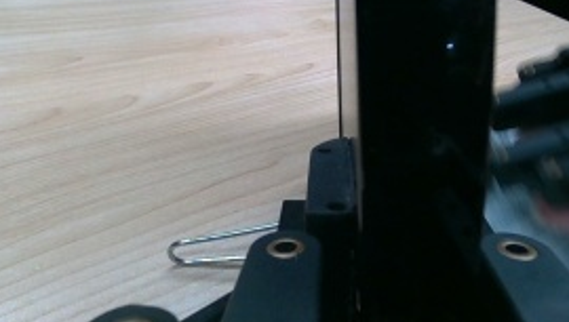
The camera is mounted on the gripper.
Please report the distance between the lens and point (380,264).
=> 6.5 cm
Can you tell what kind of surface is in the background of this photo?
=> It's a light surface with a wood grain pattern.
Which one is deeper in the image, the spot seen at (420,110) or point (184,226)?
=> point (184,226)
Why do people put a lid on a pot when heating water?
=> A lid traps heat and steam, so the water boils sooner and uses less energy.
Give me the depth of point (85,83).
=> 30.0 cm
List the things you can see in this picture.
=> There's a pale wood-grain surface, a bent metal wire loop, a tall glossy black piece, dark gripper parts with brass-coloured rings, and some blurry dark shapes on the right.
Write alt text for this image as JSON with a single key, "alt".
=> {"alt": "Close-up of black mechanical parts and a tall glossy black piece over a light wood-grain surface, with a metal wire loop on the left."}
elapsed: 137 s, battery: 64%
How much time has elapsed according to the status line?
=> The elapsed time is 137 s.
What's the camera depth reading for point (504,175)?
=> 17.4 cm
